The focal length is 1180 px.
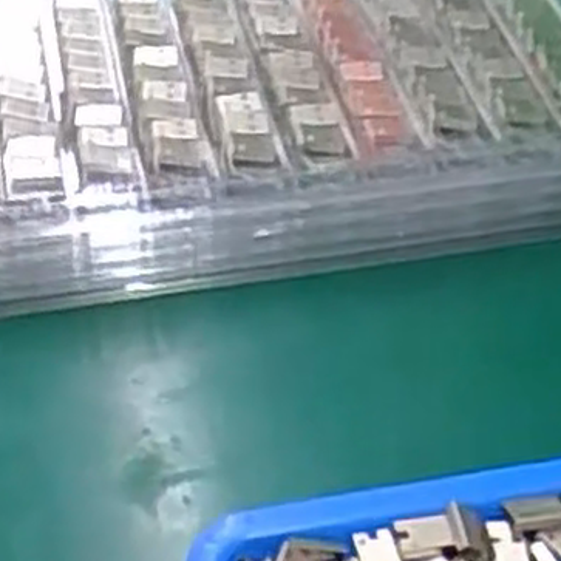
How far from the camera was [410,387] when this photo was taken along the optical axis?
1.497 ft

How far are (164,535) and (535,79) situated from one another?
0.247 metres

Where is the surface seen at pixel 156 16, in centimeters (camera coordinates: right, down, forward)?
(-5.6, -12.0, 52.9)

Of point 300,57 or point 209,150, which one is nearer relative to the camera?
point 209,150

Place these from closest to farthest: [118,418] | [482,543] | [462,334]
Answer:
[482,543] < [118,418] < [462,334]

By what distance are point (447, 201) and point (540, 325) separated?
0.218 ft

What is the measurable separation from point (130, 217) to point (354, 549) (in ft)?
0.508

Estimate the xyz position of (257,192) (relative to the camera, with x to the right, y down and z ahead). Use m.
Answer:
(-0.009, -0.034, 0.451)

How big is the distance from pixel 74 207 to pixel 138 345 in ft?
0.193

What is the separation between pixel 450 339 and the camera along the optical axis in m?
0.471

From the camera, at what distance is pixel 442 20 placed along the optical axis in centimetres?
52.6

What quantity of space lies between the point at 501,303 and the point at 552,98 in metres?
0.087

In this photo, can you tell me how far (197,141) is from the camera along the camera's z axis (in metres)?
0.460

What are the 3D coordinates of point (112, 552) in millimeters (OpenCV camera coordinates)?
(-56, 90, 387)

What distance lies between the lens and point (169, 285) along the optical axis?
1.524 ft

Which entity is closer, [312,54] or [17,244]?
[17,244]

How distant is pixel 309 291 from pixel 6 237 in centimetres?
12.3

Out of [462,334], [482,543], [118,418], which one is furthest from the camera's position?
[462,334]

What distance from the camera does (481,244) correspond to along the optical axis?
48.8cm

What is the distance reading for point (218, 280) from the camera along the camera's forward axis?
468mm

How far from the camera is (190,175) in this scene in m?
0.452

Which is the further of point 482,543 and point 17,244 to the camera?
point 17,244

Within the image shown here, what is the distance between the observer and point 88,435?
414mm
